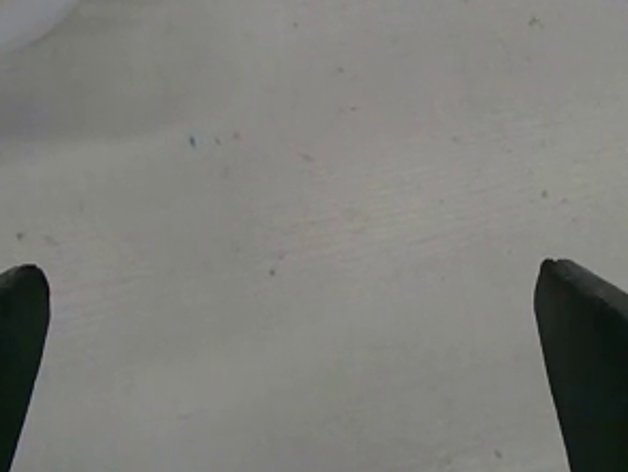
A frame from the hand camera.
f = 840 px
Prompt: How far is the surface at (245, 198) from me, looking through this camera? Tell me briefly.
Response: Close to 13.6 inches.

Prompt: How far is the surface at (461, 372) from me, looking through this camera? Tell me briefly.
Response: Close to 13.5 inches.

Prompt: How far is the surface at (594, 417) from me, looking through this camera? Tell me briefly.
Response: Close to 4.8 inches.

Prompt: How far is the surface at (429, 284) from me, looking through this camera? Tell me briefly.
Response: Close to 13.6 inches.

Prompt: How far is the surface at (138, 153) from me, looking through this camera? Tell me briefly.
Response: Close to 13.6 inches.

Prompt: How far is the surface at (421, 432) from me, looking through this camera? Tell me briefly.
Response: Close to 13.3 inches.

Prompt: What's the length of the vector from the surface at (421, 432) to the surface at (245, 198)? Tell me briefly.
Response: Roughly 4.6 inches in a straight line.

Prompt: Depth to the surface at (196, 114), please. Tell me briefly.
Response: Approximately 13.7 inches.

